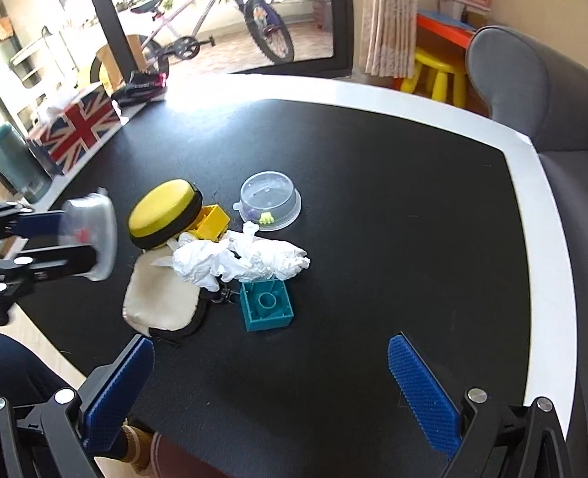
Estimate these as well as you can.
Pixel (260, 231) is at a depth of 10in.
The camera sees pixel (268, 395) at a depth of 7in.
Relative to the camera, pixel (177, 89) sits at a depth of 19in.
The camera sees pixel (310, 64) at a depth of 51in.
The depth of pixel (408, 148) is 13in.
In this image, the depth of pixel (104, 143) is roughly 16in.
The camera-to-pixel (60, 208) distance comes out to 13in.
